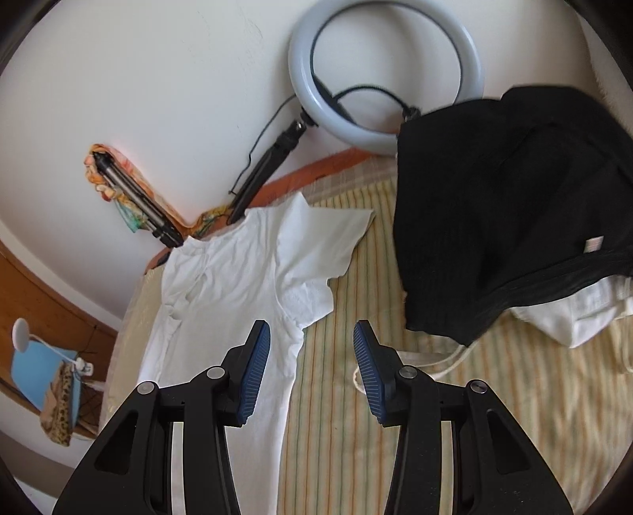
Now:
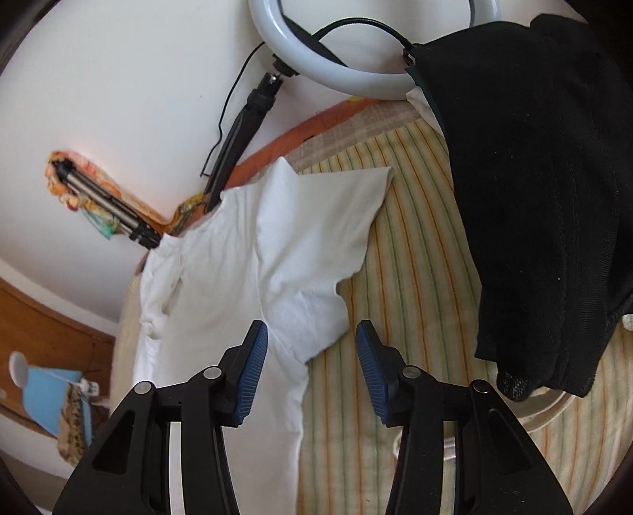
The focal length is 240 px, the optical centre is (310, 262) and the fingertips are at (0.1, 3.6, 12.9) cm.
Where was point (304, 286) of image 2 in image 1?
[307, 280]
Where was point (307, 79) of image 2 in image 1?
[325, 130]
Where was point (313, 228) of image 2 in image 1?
[317, 246]
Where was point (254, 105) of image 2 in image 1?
[282, 146]
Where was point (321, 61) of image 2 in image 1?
[337, 119]
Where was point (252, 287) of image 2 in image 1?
[270, 281]
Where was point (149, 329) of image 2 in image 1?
[170, 310]
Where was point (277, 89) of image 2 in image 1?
[301, 134]
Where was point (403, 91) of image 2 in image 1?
[394, 150]
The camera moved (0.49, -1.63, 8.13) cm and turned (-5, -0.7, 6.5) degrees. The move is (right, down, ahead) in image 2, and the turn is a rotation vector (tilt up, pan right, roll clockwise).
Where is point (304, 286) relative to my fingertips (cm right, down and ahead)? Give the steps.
In image 1: (307, 280)
Lens distortion: small
Corrected for the turn = (307, 280) rotated by (5, 0.7, -6.5) degrees = (311, 259)
Disparity in y = 259 - 286 = -27 px
Pixels from centre = 259 - 262 = -3 px
Depth = (focal length × move down - pixels from centre × move ahead) / disparity = (240 × (-1.63) - (-3) × 8.13) / (-27) = (-391.2 - (-24.39)) / (-27) = -366.81 / (-27) = 13.6 cm
Right of the camera = (x - centre x) × depth / focal length = (304 - 310) × 13.6 / 240 = -0.3 cm
Down from the camera = (y - centre y) × depth / focal length = (286 - 262) × 13.6 / 240 = 1.4 cm
From the fingertips = (right, down, depth) - fingertips = (-0.3, 1.4, 13.6) - (0.1, 3.6, 12.9) = (-0.4, -2.2, 0.7) cm
Between the fingers? no
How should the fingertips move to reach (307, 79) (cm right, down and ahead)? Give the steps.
In image 1: (325, 130)
Lens distortion: too large to triangulate
Depth by eye ≈ 21.6 cm
Right of the camera ≈ -0.3 cm
Down from the camera ≈ -20.8 cm
From the fingertips = (right, down, depth) - fingertips = (-0.3, -20.8, 21.6) - (0.1, 3.6, 12.9) = (-0.4, -24.4, 8.7) cm
Between the fingers? no
